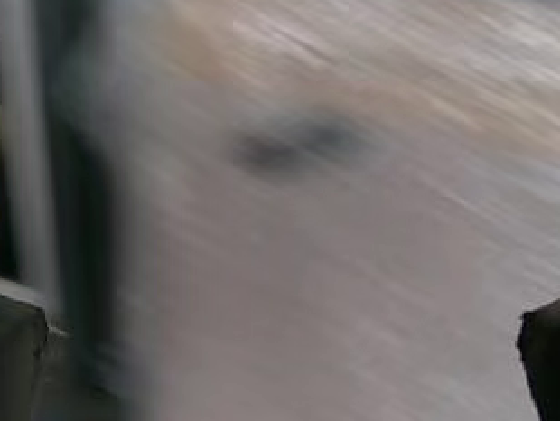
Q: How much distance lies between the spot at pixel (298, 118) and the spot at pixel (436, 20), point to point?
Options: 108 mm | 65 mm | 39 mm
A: 65 mm
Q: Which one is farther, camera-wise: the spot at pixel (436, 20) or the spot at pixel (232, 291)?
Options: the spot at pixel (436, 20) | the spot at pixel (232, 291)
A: the spot at pixel (232, 291)
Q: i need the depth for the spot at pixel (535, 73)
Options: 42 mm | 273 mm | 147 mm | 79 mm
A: 273 mm
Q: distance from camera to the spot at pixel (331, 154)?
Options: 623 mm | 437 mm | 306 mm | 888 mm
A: 306 mm
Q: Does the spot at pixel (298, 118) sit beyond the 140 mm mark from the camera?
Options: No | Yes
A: Yes
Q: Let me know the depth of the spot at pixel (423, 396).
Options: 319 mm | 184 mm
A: 319 mm
